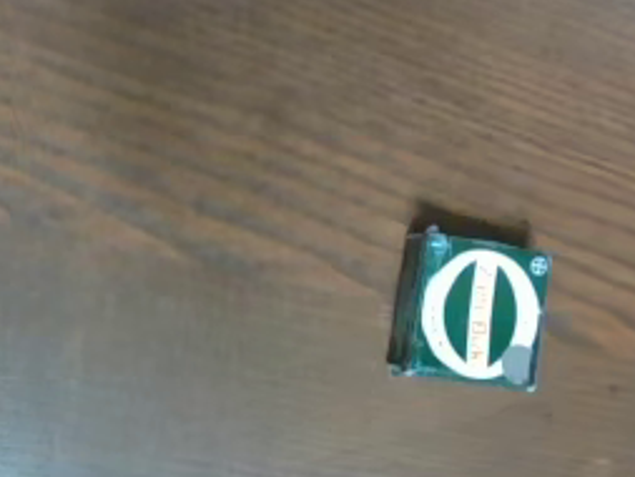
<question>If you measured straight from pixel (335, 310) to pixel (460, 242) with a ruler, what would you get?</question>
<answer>6.3 centimetres.</answer>
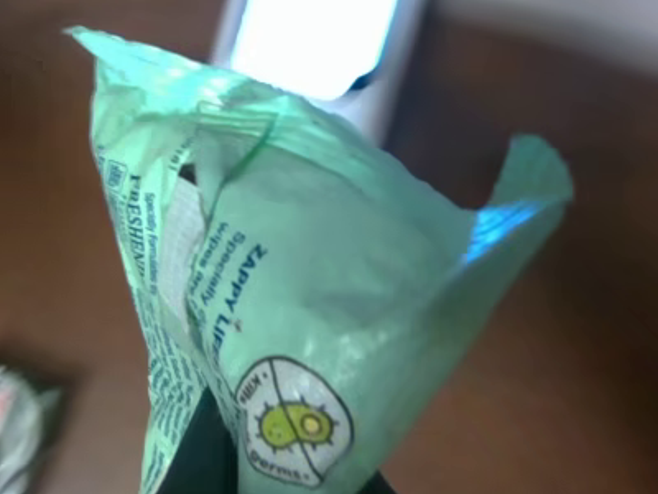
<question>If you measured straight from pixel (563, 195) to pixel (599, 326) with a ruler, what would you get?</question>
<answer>7.3 centimetres.</answer>
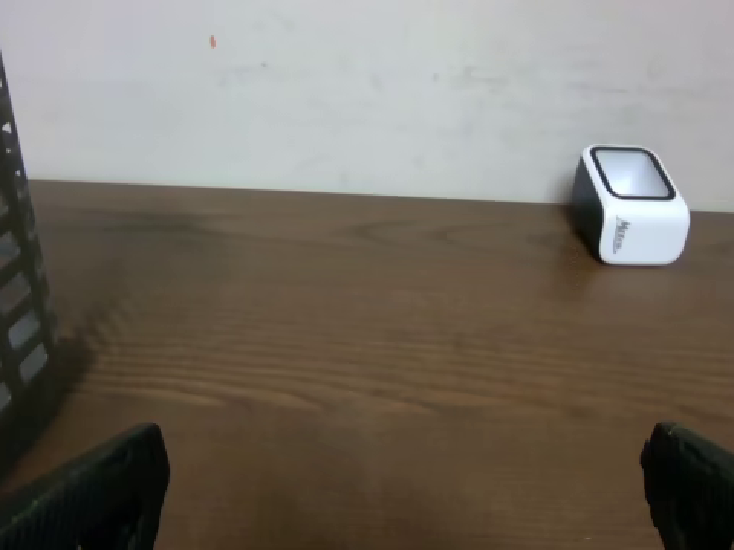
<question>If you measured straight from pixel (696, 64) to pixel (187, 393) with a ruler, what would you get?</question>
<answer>60.3 centimetres.</answer>
